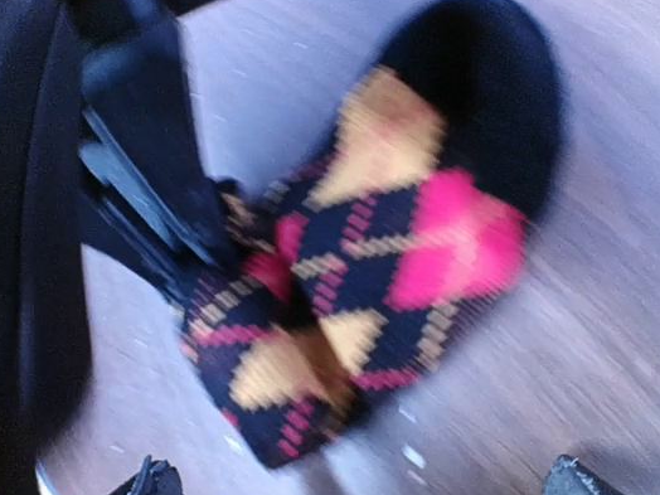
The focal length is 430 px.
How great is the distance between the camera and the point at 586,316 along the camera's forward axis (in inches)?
3.77

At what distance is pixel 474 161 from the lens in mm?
118

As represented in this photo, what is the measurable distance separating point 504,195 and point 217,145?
11.1 cm

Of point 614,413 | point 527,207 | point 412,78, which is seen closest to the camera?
point 614,413

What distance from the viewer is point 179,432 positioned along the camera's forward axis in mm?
142

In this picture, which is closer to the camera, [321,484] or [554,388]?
[554,388]

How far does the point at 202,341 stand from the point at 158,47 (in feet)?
0.23

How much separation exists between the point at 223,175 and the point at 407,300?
0.298 ft

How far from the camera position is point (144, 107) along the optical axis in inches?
2.98

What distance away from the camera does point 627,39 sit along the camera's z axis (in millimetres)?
104

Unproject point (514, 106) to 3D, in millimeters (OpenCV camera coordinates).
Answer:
(55, -43, 117)

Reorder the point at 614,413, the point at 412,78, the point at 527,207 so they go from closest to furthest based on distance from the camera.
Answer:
the point at 614,413 < the point at 527,207 < the point at 412,78

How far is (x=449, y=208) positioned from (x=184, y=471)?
0.425 ft

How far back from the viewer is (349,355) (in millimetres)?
106

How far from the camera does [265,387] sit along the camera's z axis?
0.330 ft

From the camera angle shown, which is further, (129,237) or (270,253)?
(270,253)

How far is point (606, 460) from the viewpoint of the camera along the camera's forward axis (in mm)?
84

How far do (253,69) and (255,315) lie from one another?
0.362ft

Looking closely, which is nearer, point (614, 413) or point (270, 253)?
point (614, 413)

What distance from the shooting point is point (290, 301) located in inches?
4.43

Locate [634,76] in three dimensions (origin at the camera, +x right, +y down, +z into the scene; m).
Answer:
(0.093, -0.054, 0.101)

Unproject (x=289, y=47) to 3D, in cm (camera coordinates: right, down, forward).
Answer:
(-1.7, -8.2, 16.2)

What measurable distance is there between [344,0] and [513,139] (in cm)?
9.4
